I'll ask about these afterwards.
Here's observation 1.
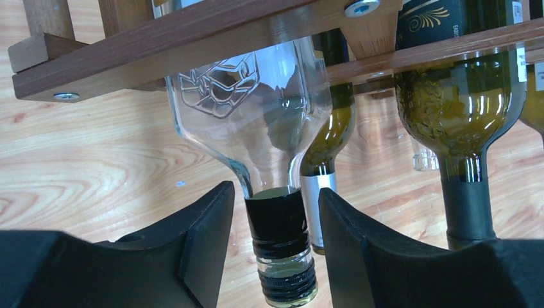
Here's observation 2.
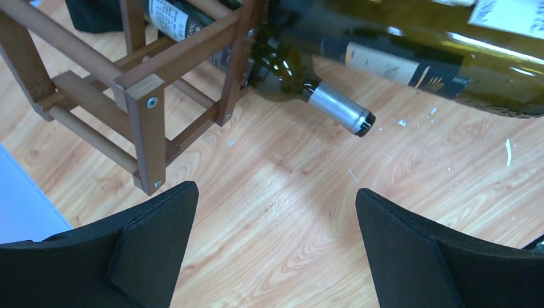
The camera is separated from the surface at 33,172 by forty-three centimetres.
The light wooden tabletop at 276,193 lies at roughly thirty-nine centimetres from the camera.
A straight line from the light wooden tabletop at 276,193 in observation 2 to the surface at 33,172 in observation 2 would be thirty-nine centimetres long.
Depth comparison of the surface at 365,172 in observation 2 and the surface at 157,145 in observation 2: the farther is the surface at 365,172 in observation 2.
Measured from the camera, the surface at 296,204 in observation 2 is thirty-nine centimetres away.
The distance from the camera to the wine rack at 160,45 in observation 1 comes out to seven centimetres.
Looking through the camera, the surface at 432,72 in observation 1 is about seventeen centimetres away.
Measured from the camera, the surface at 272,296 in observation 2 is forty centimetres away.
